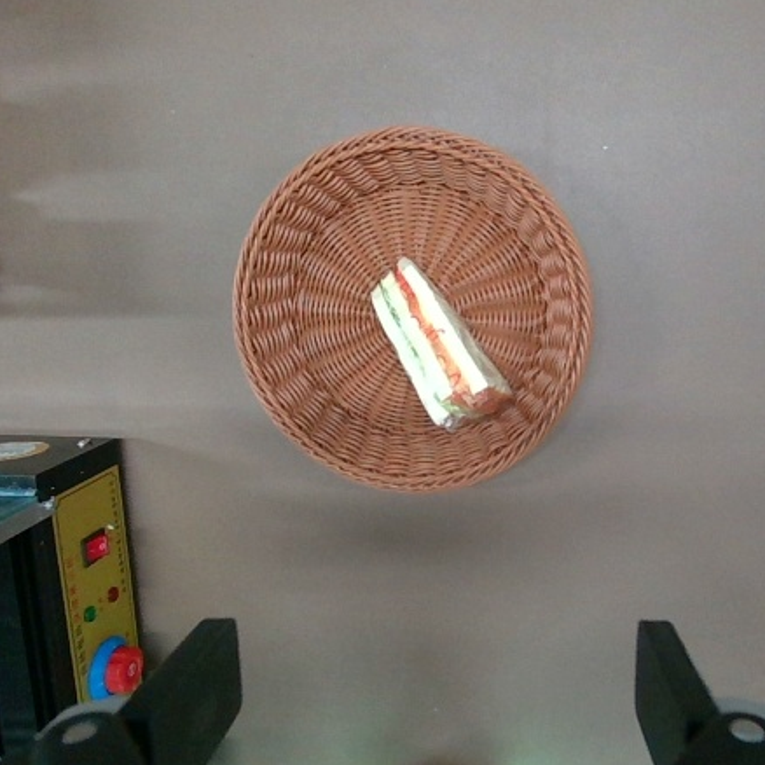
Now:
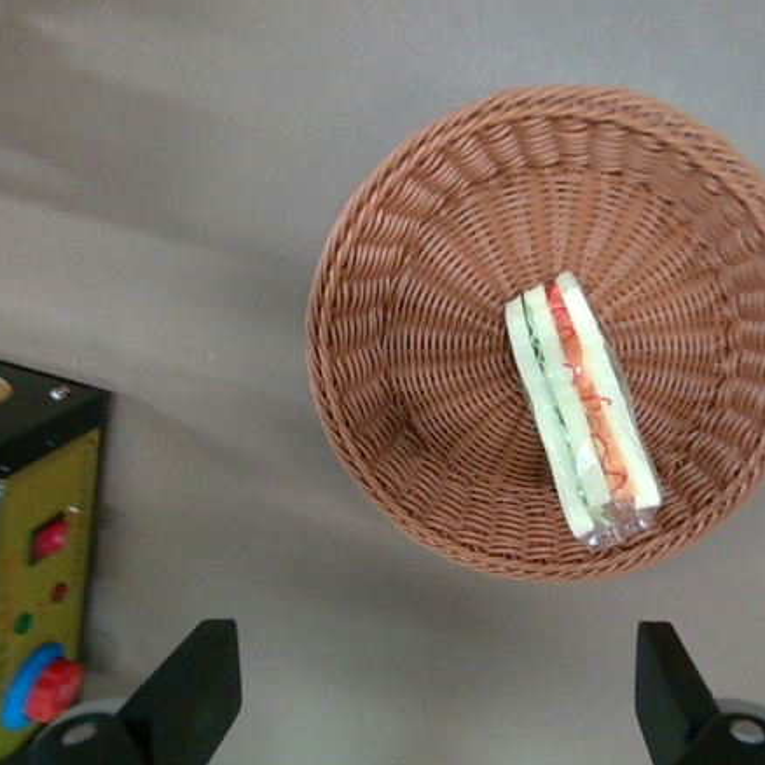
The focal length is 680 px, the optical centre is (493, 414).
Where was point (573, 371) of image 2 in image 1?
[417, 319]
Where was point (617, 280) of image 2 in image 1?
[443, 254]
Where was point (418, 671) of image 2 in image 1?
[400, 602]
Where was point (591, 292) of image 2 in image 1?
[427, 268]
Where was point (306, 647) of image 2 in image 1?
[310, 603]
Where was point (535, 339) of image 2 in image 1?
[392, 308]
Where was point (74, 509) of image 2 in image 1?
[111, 527]
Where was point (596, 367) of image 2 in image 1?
[431, 311]
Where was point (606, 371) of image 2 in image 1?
[438, 312]
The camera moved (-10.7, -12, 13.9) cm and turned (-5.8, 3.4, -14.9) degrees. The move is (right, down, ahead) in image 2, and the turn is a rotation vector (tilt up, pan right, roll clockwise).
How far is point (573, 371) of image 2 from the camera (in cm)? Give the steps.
In image 1: (417, 319)
Lens distortion: small
Without the rotation = (417, 319) rotated by (5.8, -3.4, 14.9) degrees = (411, 225)
Disparity in x = 411 - 573 = -162 px
Pixels from centre = 411 - 493 = -82 px
Depth = (focal length · move right - pixels from centre · move ahead) / disparity = (680 · (-10.7) - (-82) · 13.9) / (-162) = (-7276 - (-1139.8)) / (-162) = -6136.2 / (-162) = 37.9 cm
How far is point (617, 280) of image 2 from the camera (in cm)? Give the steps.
In image 1: (443, 254)
Lens distortion: small
Without the rotation = (443, 254) rotated by (5.8, -3.4, 14.9) degrees = (454, 166)
Disparity in x = 454 - 617 = -163 px
Pixels from centre = 454 - 493 = -39 px
Depth = (focal length · move right - pixels from centre · move ahead) / disparity = (680 · (-10.7) - (-39) · 13.9) / (-163) = (-7276 - (-542.1)) / (-163) = -6733.9 / (-163) = 41.3 cm
